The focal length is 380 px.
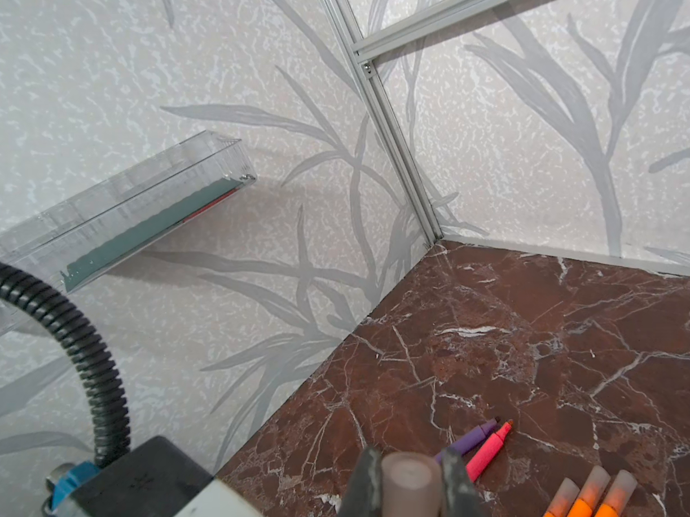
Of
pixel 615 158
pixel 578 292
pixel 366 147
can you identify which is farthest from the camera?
pixel 366 147

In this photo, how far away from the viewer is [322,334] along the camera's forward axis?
0.77m

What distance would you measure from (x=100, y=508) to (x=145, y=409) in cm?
58.4

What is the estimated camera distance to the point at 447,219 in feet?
2.68

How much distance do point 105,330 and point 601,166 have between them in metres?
0.73

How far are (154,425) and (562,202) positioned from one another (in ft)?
2.34

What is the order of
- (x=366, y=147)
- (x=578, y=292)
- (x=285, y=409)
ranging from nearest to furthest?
1. (x=578, y=292)
2. (x=285, y=409)
3. (x=366, y=147)

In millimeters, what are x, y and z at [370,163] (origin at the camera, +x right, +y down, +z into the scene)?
(57, -181, 771)

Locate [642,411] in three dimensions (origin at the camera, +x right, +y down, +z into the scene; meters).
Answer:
(0.308, 0.149, 0.354)

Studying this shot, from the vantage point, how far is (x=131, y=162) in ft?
1.89

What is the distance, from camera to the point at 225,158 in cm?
52.7

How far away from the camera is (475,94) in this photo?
57.9 cm

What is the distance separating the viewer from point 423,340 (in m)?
0.60

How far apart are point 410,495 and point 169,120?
2.038 feet

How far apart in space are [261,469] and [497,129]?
1.975 feet

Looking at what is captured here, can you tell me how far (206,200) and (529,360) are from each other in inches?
18.16

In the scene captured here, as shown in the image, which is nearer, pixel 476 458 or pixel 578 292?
pixel 476 458

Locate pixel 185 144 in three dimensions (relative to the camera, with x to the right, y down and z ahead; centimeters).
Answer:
(-22.2, -15.6, 59.0)

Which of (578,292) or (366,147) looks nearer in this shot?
(578,292)

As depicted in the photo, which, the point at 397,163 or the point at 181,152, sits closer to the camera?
the point at 181,152

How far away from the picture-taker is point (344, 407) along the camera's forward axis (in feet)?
1.92

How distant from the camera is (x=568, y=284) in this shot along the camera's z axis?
1.732ft

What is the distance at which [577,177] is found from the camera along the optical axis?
525 mm
